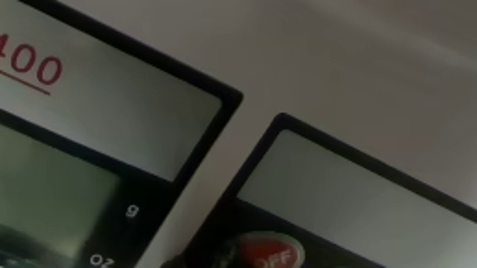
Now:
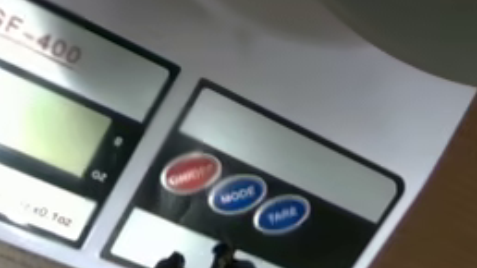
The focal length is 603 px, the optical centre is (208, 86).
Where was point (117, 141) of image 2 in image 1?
[130, 211]
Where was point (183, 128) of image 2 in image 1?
[245, 193]
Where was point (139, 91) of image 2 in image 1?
[168, 133]
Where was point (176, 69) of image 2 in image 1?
[235, 98]
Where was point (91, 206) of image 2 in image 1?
out of view
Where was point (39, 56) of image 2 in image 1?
out of view
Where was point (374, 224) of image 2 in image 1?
out of view
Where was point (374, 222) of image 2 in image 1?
out of view
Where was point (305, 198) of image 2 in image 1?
out of view
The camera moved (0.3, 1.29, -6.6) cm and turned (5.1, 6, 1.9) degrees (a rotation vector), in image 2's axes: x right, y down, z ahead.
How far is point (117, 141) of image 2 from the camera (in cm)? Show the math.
Match in image 1: (130, 211)
Lens distortion: small
With the camera's turn undone = (130, 211) rotated by (-5.1, -6, -1.9) degrees = (67, 275)
Shift in y = 275 - 141 = 134 px
Pixels from centre = 275 - 86 = 189 px
Depth = (focal length × move down - pixels from centre × move ahead) / shift = (603 × 1.29 - 189 × (-6.6)) / 134 = (777.87 - (-1247.4)) / 134 = 2025.27 / 134 = 15.1 cm
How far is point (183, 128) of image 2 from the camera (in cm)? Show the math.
Match in image 1: (245, 193)
Lens distortion: small
With the camera's turn undone = (245, 193) rotated by (-5.1, -6, -1.9) degrees = (186, 249)
Shift in y = 249 - 128 = 121 px
Pixels from centre = 249 - 86 = 163 px
Depth = (focal length × move down - pixels from centre × move ahead) / shift = (603 × 1.29 - 163 × (-6.6)) / 121 = (777.87 - (-1075.8)) / 121 = 1853.67 / 121 = 15.3 cm
